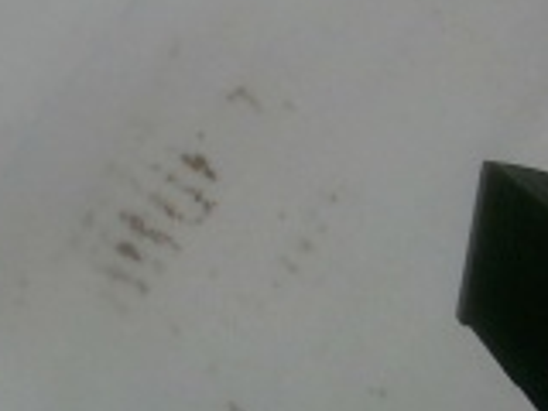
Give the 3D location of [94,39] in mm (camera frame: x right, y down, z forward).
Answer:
(-73, -68, 293)

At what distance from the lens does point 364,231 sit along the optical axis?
31.8 cm

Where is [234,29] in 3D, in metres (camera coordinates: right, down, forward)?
(-0.017, -0.072, 0.304)

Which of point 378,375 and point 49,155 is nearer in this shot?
point 49,155

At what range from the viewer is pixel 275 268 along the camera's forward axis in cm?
31.2

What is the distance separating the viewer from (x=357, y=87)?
0.314 metres

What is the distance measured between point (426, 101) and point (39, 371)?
193 mm

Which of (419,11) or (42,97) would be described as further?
(419,11)

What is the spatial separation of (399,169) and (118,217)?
0.116 m

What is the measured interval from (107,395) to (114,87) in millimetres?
127

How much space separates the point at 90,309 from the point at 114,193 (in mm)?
49

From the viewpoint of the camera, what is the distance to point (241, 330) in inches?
12.24

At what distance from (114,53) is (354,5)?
0.327ft

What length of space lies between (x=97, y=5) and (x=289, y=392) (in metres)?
0.177

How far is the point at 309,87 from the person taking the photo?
31.0 cm

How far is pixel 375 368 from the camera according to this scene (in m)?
0.321

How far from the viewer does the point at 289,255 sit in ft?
1.026

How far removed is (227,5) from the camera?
303 mm

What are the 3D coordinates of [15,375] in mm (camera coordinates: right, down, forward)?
(-106, 70, 295)

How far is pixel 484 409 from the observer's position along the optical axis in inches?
12.99
